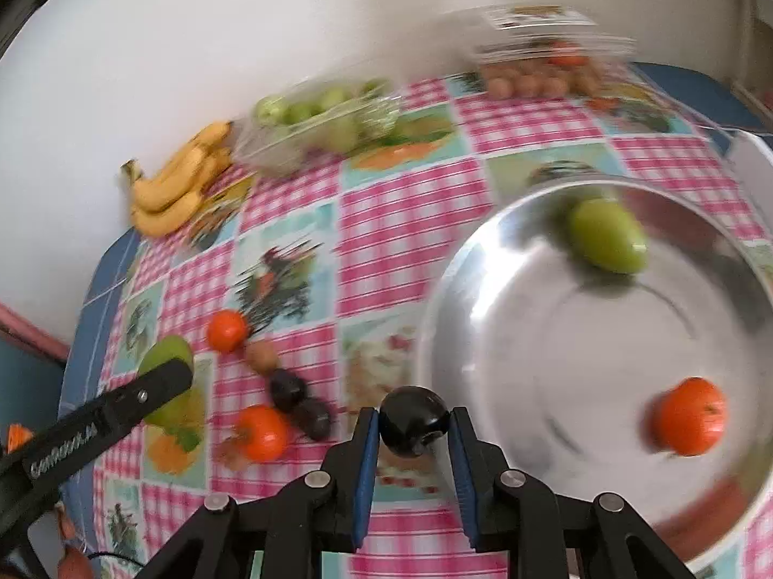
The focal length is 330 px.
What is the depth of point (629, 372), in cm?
15.6
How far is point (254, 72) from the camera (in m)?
0.295
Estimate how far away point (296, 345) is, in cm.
22.7
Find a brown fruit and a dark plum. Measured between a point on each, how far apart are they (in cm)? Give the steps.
Brown fruit: pixel (262, 357), depth ≈ 20.7 cm
Dark plum: pixel (413, 427), depth ≈ 11.3 cm
Gap across the image ≈ 10.2 cm
Depth gap = 20.7 - 11.3 = 9.4 cm
Distance = √(gap across the image² + depth gap²) = √(10.2² + 9.4²) = 13.9 cm
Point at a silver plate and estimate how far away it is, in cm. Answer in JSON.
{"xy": [519, 340], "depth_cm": 18.2}
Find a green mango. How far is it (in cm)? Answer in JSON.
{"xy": [608, 235], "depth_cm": 15.8}
